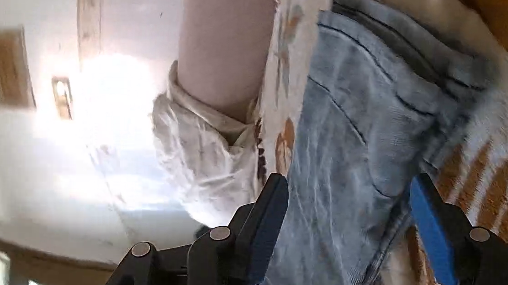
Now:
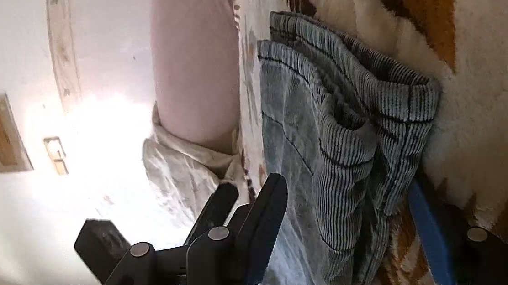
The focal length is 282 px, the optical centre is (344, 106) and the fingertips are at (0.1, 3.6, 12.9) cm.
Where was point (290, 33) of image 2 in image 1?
[351, 8]
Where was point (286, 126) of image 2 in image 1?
[335, 90]
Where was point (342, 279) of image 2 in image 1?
[377, 231]
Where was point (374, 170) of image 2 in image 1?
[434, 126]
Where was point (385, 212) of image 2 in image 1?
[433, 164]
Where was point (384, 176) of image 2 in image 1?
[438, 131]
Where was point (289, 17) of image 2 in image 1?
out of view
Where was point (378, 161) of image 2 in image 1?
[436, 117]
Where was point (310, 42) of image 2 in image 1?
[373, 18]
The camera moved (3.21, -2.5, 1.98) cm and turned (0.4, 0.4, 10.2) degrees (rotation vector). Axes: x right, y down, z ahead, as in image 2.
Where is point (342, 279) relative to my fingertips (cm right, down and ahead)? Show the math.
Match in image 1: (377, 231)
Lens distortion: too large to triangulate
Estimated depth ~ 13.3 cm
Right of the camera ~ -0.1 cm
Down from the camera ~ 9.5 cm
From the fingertips = (right, down, depth) - fingertips = (-0.1, 9.5, 13.3) - (0.1, 3.6, 12.9) = (-0.2, 5.9, 0.4) cm
Between the fingers? no
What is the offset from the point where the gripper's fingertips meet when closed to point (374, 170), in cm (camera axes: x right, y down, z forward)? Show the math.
Match in image 1: (434, 126)
Lens distortion: small
Without the rotation = (434, 126) rotated by (-0.4, -0.4, -10.2) degrees = (434, 112)
Parallax in x = 434 - 374 = 60 px
Pixels from centre = 434 - 344 = 90 px
Depth = (focal length * move right - pixels from centre * move ahead) / parallax = (282 * 3.21 - 90 * 1.98) / 60 = (905.22 - 178.2) / 60 = 727.02 / 60 = 12.1 cm
Right of the camera = (x - centre x) * depth / focal length = (374 - 344) * 12.1 / 282 = 1.3 cm
Down from the camera = (y - centre y) * depth / focal length = (170 - 106) * 12.1 / 282 = 2.7 cm
From the fingertips = (right, down, depth) - fingertips = (1.3, 2.7, 12.1) - (0.1, 3.6, 12.9) = (1.2, -0.9, -0.8) cm
Between the fingers? maybe
